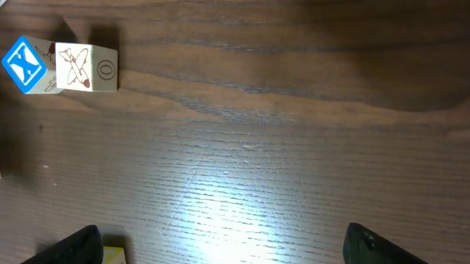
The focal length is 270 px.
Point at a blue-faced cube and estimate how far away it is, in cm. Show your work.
Position in the image: (28, 62)
Edge pixels: (25, 37), (34, 93)
Size in pixels = sqrt((34 - 25)^2 + (93 - 37)^2) = 57 px
Physical size ≈ 3.8 cm
Depth = focal length * physical size / size in pixels = 270 * 3.8 / 57 = 18.0 cm
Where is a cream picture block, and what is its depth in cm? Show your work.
Position in the image: (88, 62)
Edge pixels: (86, 44), (86, 91)
Size in pixels = 91 - 44 = 47 px
Physical size ≈ 3.0 cm
Depth = focal length * physical size / size in pixels = 270 * 3.0 / 47 = 17.2 cm
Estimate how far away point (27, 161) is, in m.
0.245
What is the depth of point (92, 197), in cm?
23.4
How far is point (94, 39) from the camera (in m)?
0.203
